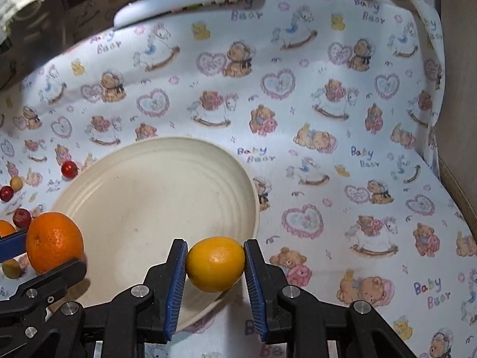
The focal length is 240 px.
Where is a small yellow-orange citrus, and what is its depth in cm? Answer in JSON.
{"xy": [216, 264], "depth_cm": 10.3}
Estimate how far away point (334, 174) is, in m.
0.220
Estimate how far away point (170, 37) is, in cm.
18.5
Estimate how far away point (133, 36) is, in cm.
18.2
